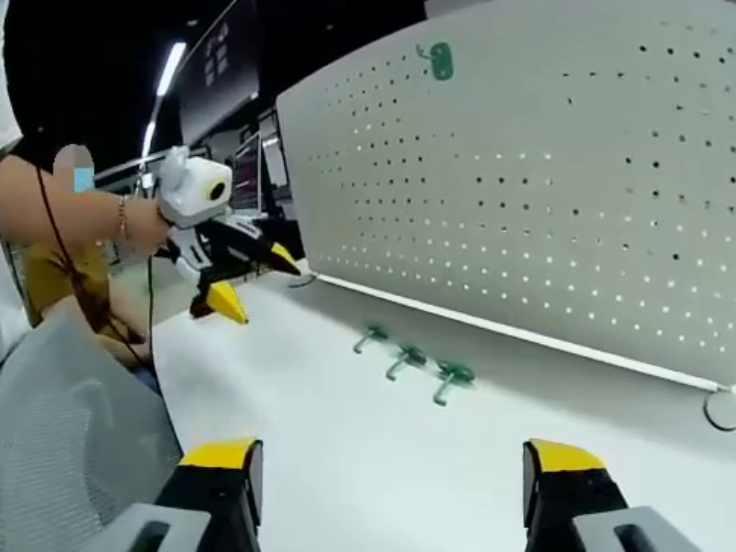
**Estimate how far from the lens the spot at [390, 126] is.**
~37.0 centimetres

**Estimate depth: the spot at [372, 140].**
~40.1 centimetres

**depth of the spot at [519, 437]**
~21.3 centimetres

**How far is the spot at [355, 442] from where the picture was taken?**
~24.5 centimetres

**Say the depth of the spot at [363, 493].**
~19.5 centimetres

